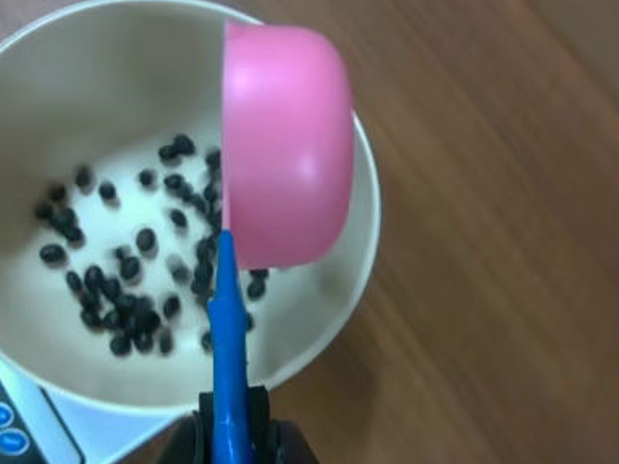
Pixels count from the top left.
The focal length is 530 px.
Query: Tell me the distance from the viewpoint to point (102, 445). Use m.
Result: 0.227 m
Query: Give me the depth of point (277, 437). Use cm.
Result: 8.2 cm
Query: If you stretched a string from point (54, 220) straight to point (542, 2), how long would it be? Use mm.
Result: 371 mm
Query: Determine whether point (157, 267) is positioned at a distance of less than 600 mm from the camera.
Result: Yes
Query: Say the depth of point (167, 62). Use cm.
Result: 24.0 cm
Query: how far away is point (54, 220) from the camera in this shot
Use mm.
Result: 232 mm
